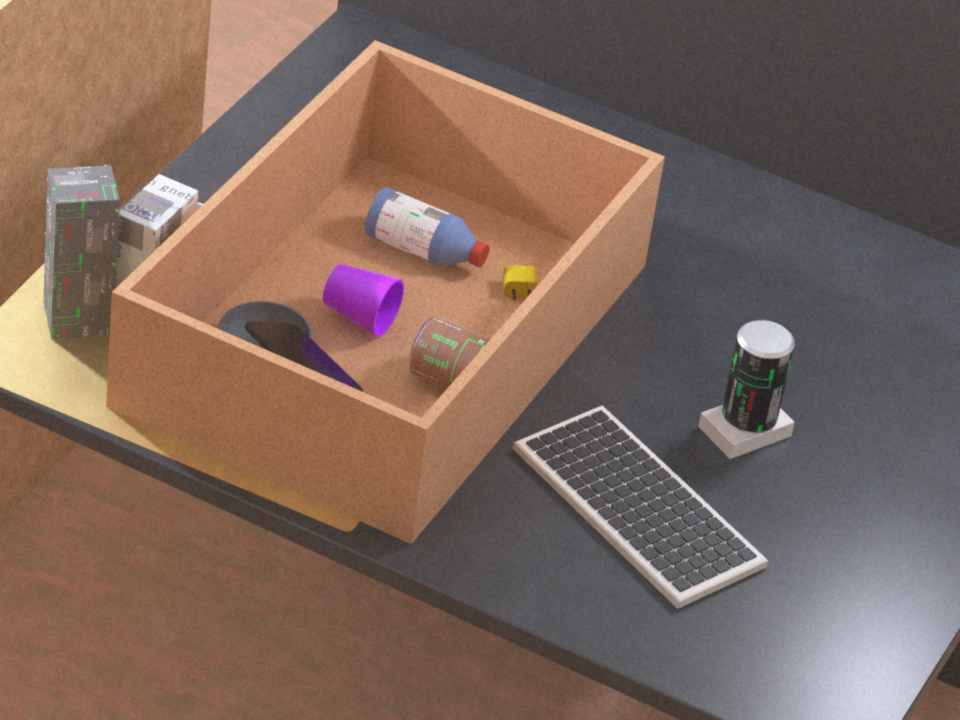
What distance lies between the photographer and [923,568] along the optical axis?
384.2 centimetres

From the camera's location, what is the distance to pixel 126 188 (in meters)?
4.701

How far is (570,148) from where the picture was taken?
13.580 ft

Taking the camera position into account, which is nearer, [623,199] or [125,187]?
[623,199]

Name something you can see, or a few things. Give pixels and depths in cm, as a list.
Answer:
- can (758, 376): 389.1 cm
- bottle (423, 230): 411.9 cm

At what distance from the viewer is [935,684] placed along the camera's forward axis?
4.713 m

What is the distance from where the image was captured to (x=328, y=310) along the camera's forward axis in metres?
4.067

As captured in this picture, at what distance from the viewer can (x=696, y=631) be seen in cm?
372.4

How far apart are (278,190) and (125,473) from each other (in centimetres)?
90.0

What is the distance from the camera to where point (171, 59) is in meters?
4.669

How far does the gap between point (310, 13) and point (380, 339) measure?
1.839 meters

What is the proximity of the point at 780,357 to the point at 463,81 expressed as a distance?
57.3 cm

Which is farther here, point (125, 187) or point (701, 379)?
point (125, 187)

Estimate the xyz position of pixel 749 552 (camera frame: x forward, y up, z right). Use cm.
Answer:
(380.5, -21.5, 30.1)

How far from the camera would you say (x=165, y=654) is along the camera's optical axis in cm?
459.4

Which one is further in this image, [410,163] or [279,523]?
[410,163]

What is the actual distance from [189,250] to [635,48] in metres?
0.763

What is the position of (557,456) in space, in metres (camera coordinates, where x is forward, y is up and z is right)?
(3.893, -0.110, 0.088)
